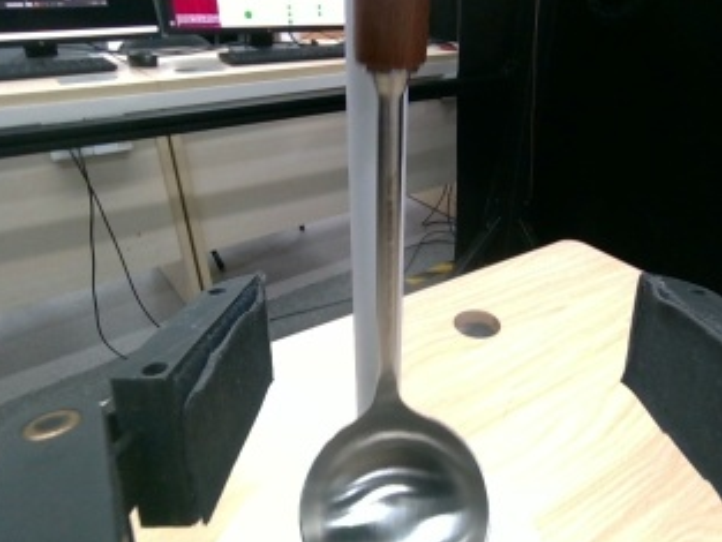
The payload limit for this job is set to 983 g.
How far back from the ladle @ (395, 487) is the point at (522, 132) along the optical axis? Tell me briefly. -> It's 128 cm farther away.
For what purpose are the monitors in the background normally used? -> They are normally used to display visual output from a computer.
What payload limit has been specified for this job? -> 983 g
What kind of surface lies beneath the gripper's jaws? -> A light-coloured tabletop with a wood-grain appearance lies beneath them.
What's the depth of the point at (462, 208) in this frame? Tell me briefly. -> Approximately 172 cm.
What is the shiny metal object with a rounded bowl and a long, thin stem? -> It is a ladle.
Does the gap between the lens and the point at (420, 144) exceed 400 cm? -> no
